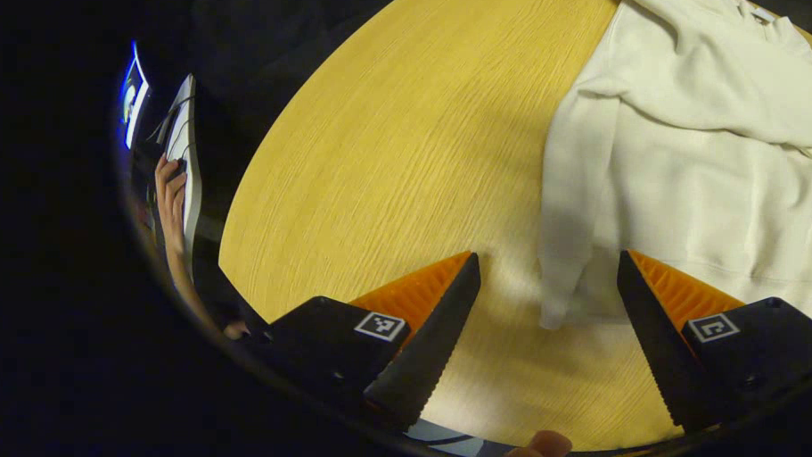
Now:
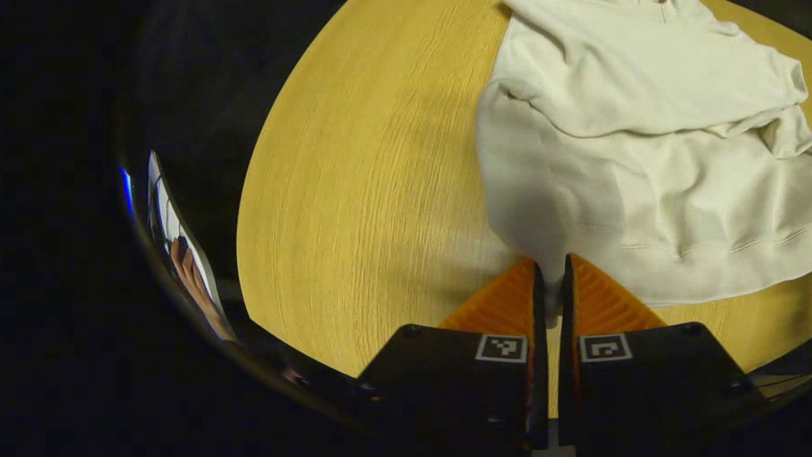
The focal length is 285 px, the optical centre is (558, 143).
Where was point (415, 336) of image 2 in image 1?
on the gripper
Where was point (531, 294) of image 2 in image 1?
on the gripper
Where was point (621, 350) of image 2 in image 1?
on the gripper
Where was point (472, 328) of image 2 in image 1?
on the gripper
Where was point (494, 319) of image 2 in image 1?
on the gripper
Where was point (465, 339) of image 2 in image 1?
on the gripper
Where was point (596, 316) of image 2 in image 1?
on the gripper
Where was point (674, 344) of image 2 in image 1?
on the gripper
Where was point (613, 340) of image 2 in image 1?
on the gripper
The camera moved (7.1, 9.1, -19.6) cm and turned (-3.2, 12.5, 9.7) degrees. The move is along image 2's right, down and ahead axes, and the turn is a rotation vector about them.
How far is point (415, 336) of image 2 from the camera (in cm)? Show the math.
In image 1: it moves with the camera, so can't triangulate
Estimated depth: about 6.1 cm
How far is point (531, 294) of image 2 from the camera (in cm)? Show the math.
In image 1: it moves with the camera, so can't triangulate
Estimated depth: about 10.5 cm
